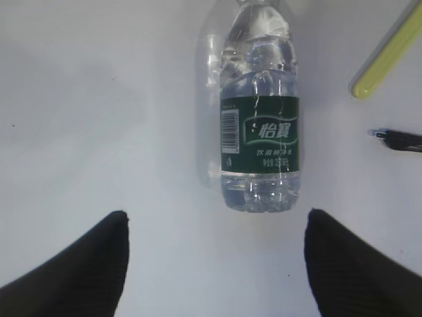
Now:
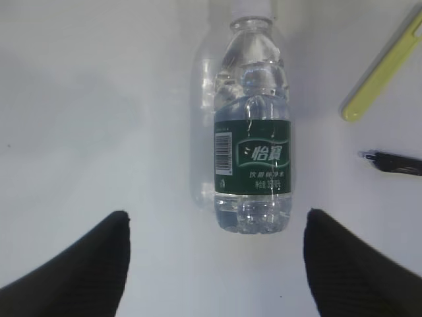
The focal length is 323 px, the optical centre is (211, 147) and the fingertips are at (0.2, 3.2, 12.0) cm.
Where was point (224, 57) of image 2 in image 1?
[230, 32]
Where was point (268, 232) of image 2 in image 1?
[275, 210]
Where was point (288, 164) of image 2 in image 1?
[296, 141]
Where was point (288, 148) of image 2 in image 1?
[296, 126]
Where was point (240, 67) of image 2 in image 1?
[246, 42]
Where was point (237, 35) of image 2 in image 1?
[243, 8]
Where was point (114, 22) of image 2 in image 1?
out of view
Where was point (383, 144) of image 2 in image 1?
[393, 123]
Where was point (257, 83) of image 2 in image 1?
[264, 59]
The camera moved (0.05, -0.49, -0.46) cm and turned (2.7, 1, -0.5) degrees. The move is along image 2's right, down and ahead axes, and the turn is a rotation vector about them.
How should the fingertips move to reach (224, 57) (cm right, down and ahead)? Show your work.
Match in image 1: (230, 32)
Lens distortion: small
Without the rotation = (230, 32) rotated by (-2.7, -1, 0.5) degrees = (225, 49)
Parallax in y = 49 − 57 = -8 px, too small to triangulate
Estimated depth ≈ 25.6 cm
Right of the camera = (x − centre x) × depth / focal length = (224 − 211) × 25.6 / 323 = 1.0 cm
Down from the camera = (y − centre y) × depth / focal length = (57 − 147) × 25.6 / 323 = -7.1 cm
From the fingertips = (right, down, depth) − fingertips = (1.0, -7.1, 25.6) − (0.2, 3.2, 12.0) = (0.8, -10.3, 13.6) cm
Would the fingertips close on that exact spot? no
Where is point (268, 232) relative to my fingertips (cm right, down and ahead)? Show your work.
Match in image 1: (275, 210)
Lens distortion: small
Without the rotation = (275, 210) rotated by (-2.7, -1, 0.5) degrees = (269, 226)
Parallax in y = 226 − 232 = -6 px, too small to triangulate
Estimated depth ≈ 23.5 cm
Right of the camera = (x − centre x) × depth / focal length = (268 − 211) × 23.5 / 323 = 4.1 cm
Down from the camera = (y − centre y) × depth / focal length = (232 − 147) × 23.5 / 323 = 6.2 cm
From the fingertips = (right, down, depth) − fingertips = (4.1, 6.2, 23.5) − (0.2, 3.2, 12.0) = (3.9, 3.0, 11.5) cm
Would the fingertips close on that exact spot? no
